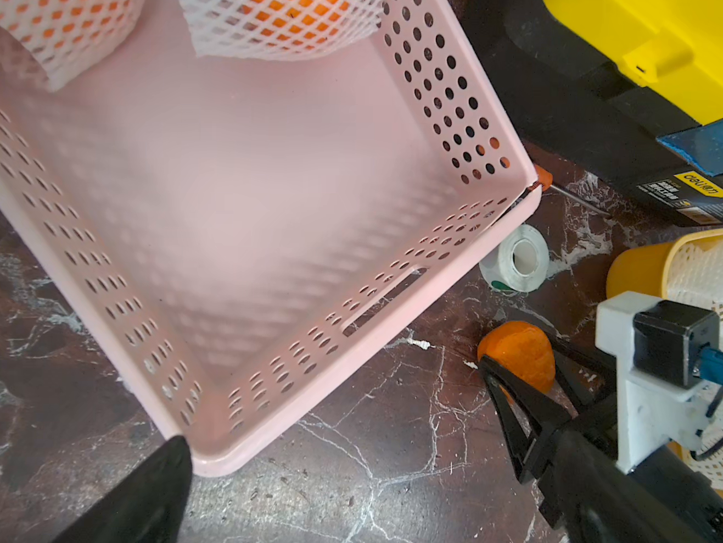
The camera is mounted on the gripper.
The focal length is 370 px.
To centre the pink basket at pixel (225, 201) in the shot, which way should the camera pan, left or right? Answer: left
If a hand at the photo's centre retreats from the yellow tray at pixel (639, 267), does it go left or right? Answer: left
